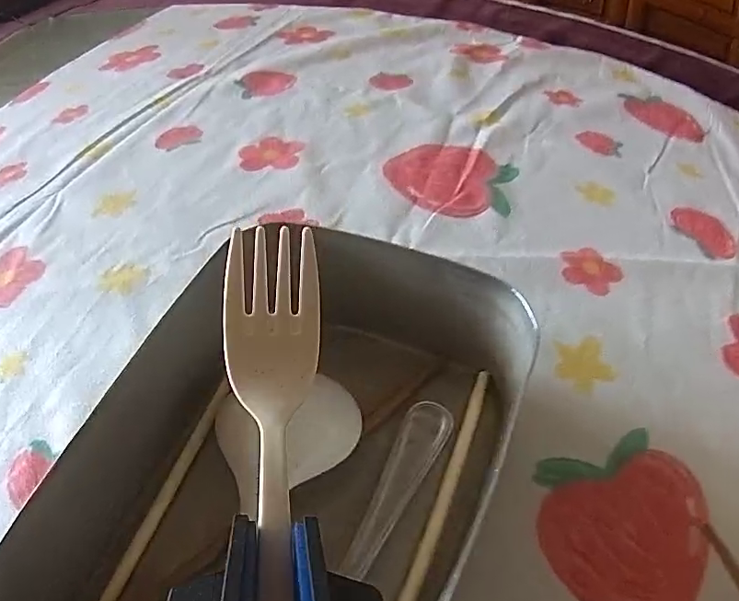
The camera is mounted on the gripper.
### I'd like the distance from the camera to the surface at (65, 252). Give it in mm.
301mm.

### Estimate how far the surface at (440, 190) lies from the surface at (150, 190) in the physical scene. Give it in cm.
It comes to 18.0cm.

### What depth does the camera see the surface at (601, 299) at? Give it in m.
Roughly 0.276m.

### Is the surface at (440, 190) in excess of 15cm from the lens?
yes

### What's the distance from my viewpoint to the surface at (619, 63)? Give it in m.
Somewhere near 0.513m.

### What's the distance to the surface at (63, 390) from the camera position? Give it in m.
0.232m or so.

